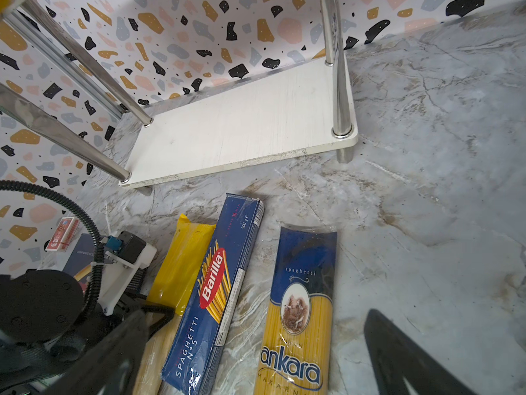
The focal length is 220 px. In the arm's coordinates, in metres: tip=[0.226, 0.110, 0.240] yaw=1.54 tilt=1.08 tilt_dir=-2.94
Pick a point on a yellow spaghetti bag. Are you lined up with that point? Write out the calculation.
Yellow spaghetti bag: at (292, 372)
Going straight down, the gripper lands at: (327, 339)
Offset right in the picture ~ -0.041 m
Offset up in the picture ~ -0.030 m
Picture right, in the arm's axes = (cos(yaw), sin(yaw)) = (cos(1.54), sin(1.54)) = (0.031, 1.000)
Picture up, in the arm's axes = (-sin(yaw), cos(yaw)) = (-1.000, 0.031)
Move = offset right * picture right + offset up * picture up = -0.041 * (0.031, 1.000) + (-0.030) * (-1.000, 0.031) = (0.029, -0.042) m
Goal = tip + move = (0.226, 0.110) + (0.029, -0.042) = (0.255, 0.068) m
Length of the move = sqrt(0.029**2 + (-0.042)**2) = 0.051 m
Lined up (within 0.02 m)? 0.051 >= 0.02, so no
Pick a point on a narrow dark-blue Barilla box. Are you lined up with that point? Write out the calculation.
Narrow dark-blue Barilla box: at (189, 371)
Going straight down, the gripper lands at: (327, 339)
Offset right in the picture ~ -0.174 m
Offset up in the picture ~ -0.033 m
Picture right, in the arm's axes = (cos(yaw), sin(yaw)) = (cos(1.54), sin(1.54)) = (0.031, 1.000)
Picture up, in the arm's axes = (-sin(yaw), cos(yaw)) = (-1.000, 0.031)
Move = offset right * picture right + offset up * picture up = -0.174 * (0.031, 1.000) + (-0.033) * (-1.000, 0.031) = (0.028, -0.175) m
Goal = tip + move = (0.226, 0.110) + (0.028, -0.175) = (0.254, -0.065) m
Length of the move = sqrt(0.028**2 + (-0.175)**2) = 0.177 m
Lined up (within 0.02 m)? 0.177 >= 0.02, so no
